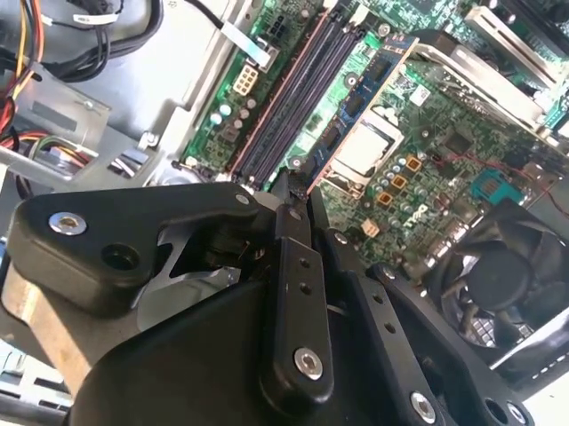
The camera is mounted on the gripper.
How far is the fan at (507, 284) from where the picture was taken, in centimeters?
22.6 centimeters

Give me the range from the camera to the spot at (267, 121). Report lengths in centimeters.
26.4 centimeters

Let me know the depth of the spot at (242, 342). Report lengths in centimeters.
6.9 centimeters

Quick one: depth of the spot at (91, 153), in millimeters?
237 millimeters

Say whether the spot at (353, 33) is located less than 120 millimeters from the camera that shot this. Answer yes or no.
no

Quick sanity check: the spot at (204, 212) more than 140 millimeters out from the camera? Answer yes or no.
no

